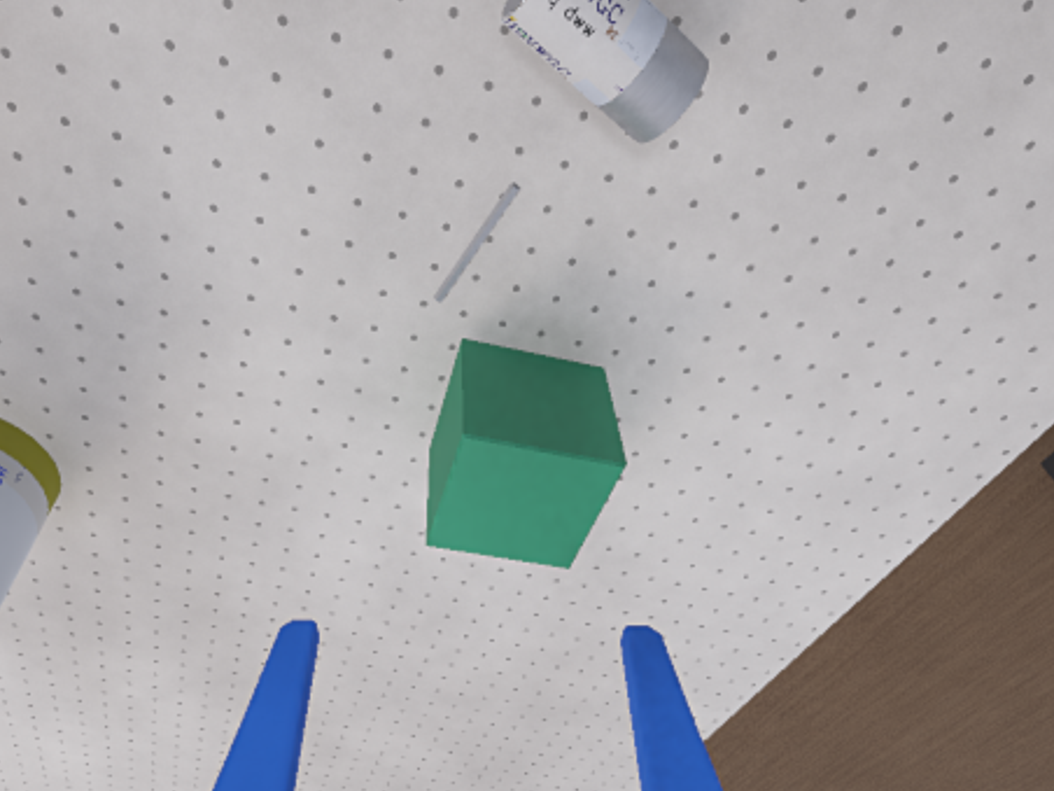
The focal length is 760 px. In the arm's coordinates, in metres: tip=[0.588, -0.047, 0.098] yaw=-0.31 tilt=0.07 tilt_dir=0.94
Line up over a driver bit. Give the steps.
Driver bit: pixel (476, 241)
Spot straight below the gripper: (463, 218)
Gap right in the image: about 0.004 m
Gap up in the image: about -0.007 m
Image right, in the arm's axes = (cos(yaw), sin(yaw)) = (cos(-0.31), sin(-0.31)) = (0.952, -0.305)
Image up, in the arm's axes = (-sin(yaw), cos(yaw)) = (0.305, 0.952)
Move = gap right * image right + gap up * image up = 0.004 * (0.952, -0.305) + (-0.007) * (0.305, 0.952) = (0.002, -0.008) m
Goal = tip + move = (0.588, -0.047) + (0.002, -0.008) = (0.590, -0.055) m
Distance to move = sqrt(0.002^2 + (-0.008)^2) = 0.008 m
Lined up to begin with (within 0.02 m)? 0.008 < 0.02, so yes
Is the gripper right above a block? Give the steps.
Block: pixel (521, 456)
Spot straight below the gripper: (463, 218)
Gap right in the image: about 0.018 m
Gap up in the image: about -0.054 m
Image right, in the arm's axes = (cos(yaw), sin(yaw)) = (cos(-0.31), sin(-0.31)) = (0.952, -0.305)
Image up, in the arm's axes = (-sin(yaw), cos(yaw)) = (0.305, 0.952)
Move = gap right * image right + gap up * image up = 0.018 * (0.952, -0.305) + (-0.054) * (0.305, 0.952) = (0.001, -0.057) m
Goal = tip + move = (0.588, -0.047) + (0.001, -0.057) = (0.589, -0.104) m
Distance to move = sqrt(0.001^2 + (-0.057)^2) = 0.057 m
Lined up (within 0.02 m)? 0.057 >= 0.02, so no
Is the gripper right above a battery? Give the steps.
Battery: pixel (605, 36)
Spot straight below the gripper: (463, 218)
Gap right in the image: about 0.034 m
Gap up in the image: about 0.057 m
Image right, in the arm's axes = (cos(yaw), sin(yaw)) = (cos(-0.31), sin(-0.31)) = (0.952, -0.305)
Image up, in the arm's axes = (-sin(yaw), cos(yaw)) = (0.305, 0.952)
Move = gap right * image right + gap up * image up = 0.034 * (0.952, -0.305) + 0.057 * (0.305, 0.952) = (0.050, 0.044) m
Goal = tip + move = (0.588, -0.047) + (0.050, 0.044) = (0.638, -0.003) m
Distance to move = sqrt(0.050^2 + 0.044^2) = 0.067 m
Lined up (within 0.02 m)? 0.067 >= 0.02, so no
